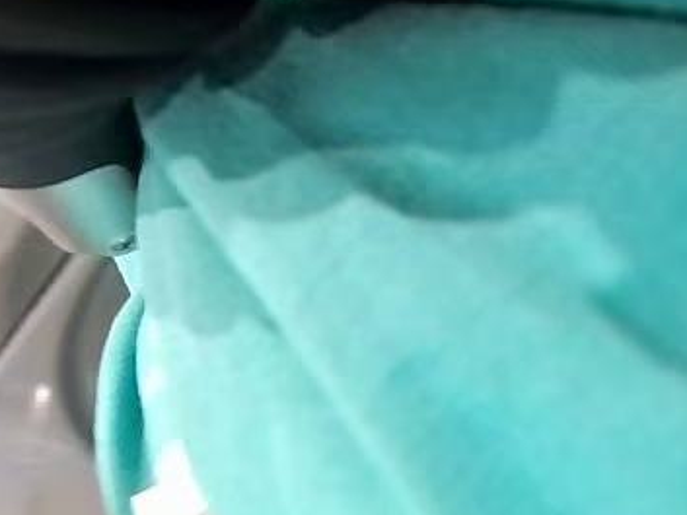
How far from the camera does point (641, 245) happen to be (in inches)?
2.52

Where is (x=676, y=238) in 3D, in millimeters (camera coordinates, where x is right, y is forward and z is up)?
(35, 62, 2)

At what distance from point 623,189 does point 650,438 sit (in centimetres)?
2.7

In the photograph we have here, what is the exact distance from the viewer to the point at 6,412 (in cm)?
32.0

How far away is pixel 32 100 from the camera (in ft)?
0.270

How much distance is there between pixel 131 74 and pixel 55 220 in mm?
29

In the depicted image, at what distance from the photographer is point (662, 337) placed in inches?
2.52

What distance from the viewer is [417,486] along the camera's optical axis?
73mm

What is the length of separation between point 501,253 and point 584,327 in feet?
0.040

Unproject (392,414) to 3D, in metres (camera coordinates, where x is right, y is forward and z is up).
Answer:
(0.006, 0.075, -0.019)

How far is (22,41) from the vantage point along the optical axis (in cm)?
7.4

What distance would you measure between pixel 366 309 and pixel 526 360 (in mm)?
20

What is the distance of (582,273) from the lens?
0.067 m

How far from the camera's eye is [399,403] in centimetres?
7.5

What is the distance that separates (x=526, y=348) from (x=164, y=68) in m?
0.057

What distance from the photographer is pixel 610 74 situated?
60mm

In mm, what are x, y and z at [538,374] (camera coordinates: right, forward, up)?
(22, 68, -13)
